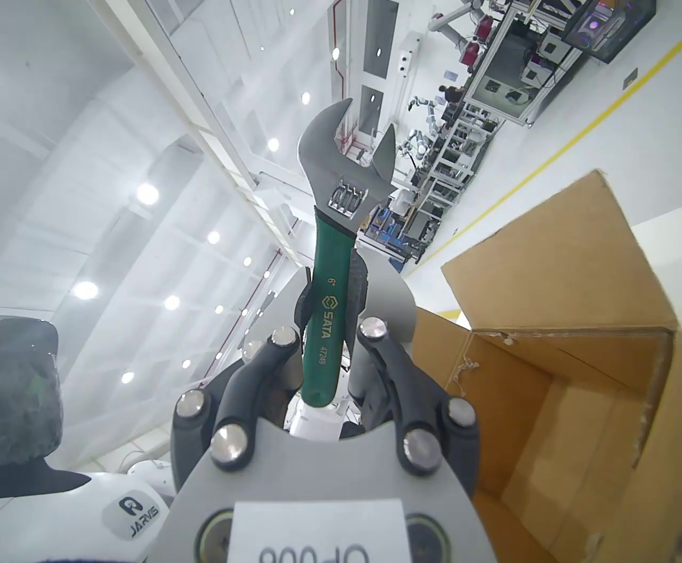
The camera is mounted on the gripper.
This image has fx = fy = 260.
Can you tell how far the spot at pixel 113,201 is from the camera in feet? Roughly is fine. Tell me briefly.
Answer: 10 ft from the camera.
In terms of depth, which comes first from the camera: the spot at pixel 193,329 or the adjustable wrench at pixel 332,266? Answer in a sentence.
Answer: The adjustable wrench at pixel 332,266 is nearer the lens.
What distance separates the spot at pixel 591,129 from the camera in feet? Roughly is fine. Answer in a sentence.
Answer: It's 5 ft away.
